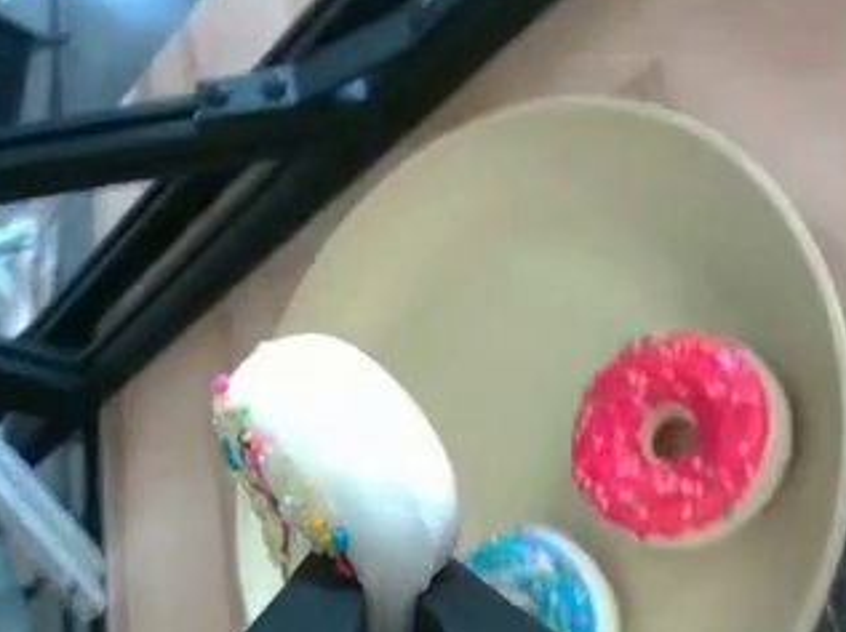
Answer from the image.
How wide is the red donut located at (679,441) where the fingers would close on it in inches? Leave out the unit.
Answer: 2.0
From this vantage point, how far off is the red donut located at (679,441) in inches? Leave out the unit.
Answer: 7.9
